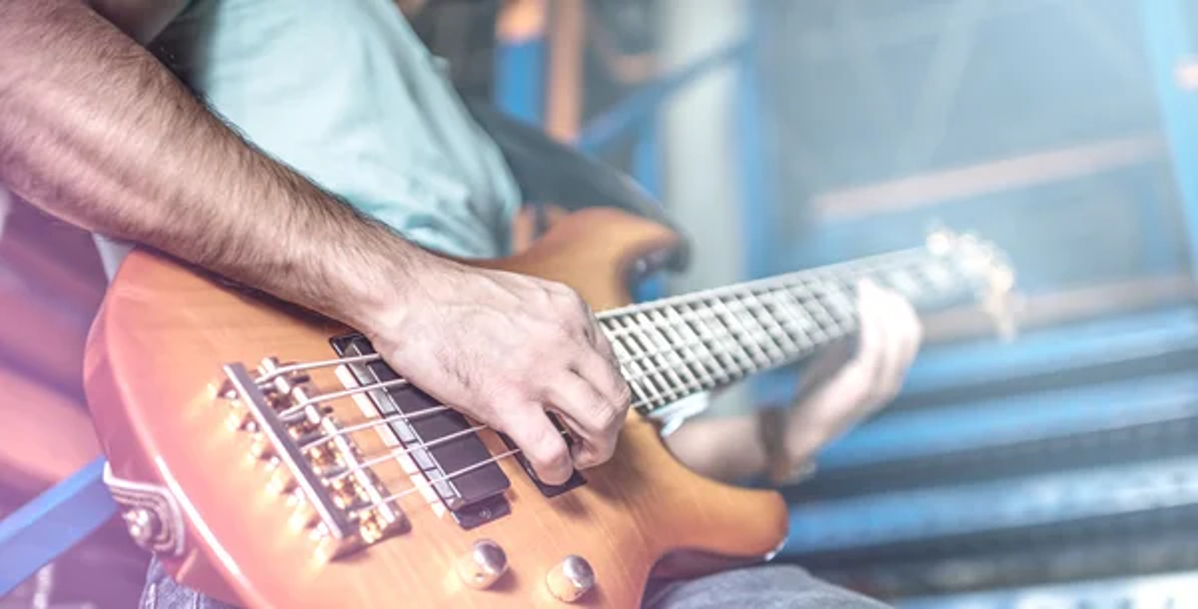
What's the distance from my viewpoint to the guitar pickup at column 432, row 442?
71.3 cm, roughly.
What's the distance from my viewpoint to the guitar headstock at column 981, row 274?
134.5 cm, roughly.
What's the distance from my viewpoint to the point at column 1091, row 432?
117.0 cm, roughly.
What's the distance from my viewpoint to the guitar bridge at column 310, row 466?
65.5 cm, roughly.
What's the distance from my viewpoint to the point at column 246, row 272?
70.2 cm, roughly.
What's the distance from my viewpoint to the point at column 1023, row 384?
128.1 cm, roughly.
